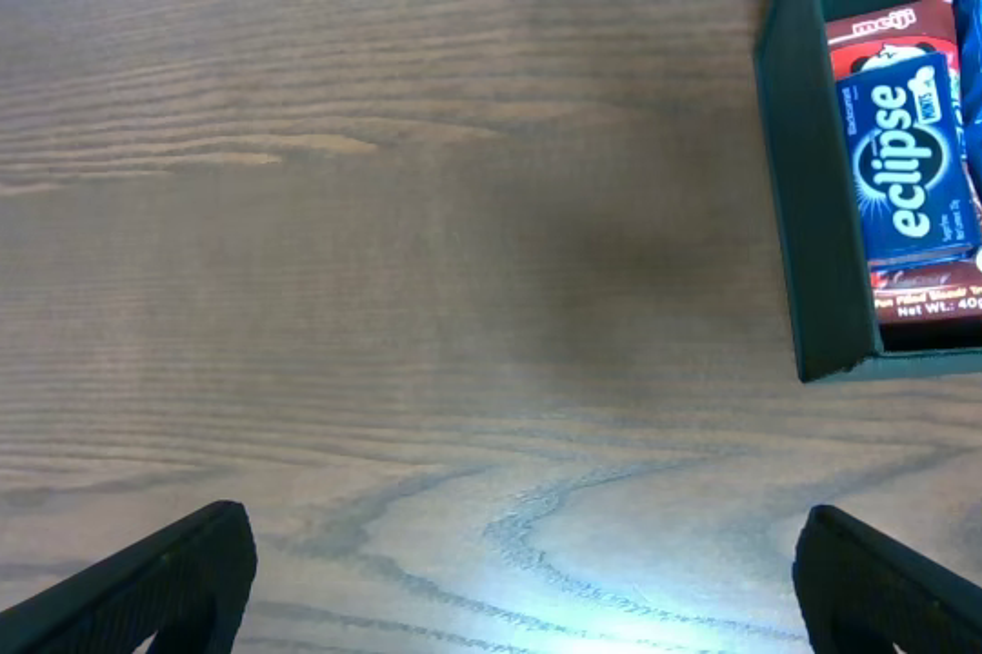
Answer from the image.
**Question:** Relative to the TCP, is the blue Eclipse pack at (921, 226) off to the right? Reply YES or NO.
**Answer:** YES.

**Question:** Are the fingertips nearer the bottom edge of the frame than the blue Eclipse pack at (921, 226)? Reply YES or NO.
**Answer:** YES.

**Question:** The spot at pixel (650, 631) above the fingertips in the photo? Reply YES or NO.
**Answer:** NO.

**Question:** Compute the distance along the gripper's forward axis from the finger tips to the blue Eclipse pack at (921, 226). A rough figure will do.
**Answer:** 13 cm forward.

